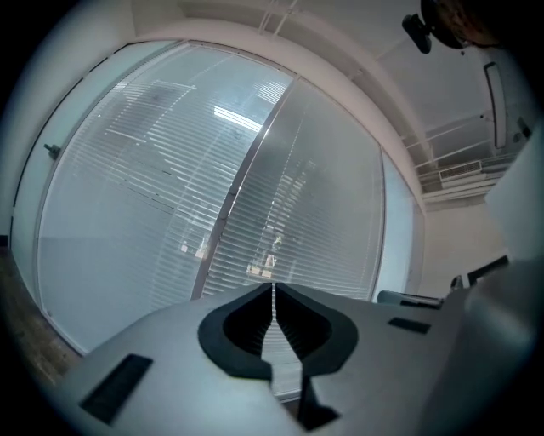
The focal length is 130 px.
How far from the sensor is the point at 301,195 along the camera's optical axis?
64.6 cm

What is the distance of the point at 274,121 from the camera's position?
637 millimetres

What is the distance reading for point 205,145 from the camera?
498mm

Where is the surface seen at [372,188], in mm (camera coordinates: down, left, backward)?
(-256, -846, -917)

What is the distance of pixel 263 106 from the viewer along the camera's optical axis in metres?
0.62

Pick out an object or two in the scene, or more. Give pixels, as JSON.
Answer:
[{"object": "small handle", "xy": [53, 152]}]

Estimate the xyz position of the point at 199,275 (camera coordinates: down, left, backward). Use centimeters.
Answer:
(22.5, 29.2, -44.3)

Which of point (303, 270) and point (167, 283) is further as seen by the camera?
point (303, 270)

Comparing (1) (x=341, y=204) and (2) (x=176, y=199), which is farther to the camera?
(1) (x=341, y=204)

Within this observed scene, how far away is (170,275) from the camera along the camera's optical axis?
0.40 m

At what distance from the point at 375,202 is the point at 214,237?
1.19 meters

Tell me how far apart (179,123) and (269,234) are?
701mm

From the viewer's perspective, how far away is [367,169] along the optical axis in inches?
36.37

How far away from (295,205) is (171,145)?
656 mm

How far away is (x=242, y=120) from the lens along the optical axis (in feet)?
1.87

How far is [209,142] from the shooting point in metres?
0.51

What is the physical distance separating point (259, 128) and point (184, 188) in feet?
1.59

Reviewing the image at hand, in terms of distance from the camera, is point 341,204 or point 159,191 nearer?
point 159,191
